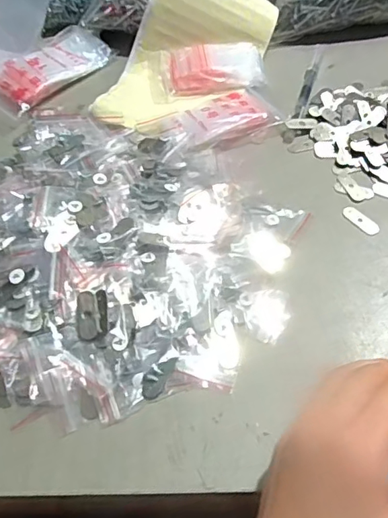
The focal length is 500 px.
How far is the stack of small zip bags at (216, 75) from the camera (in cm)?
50.6
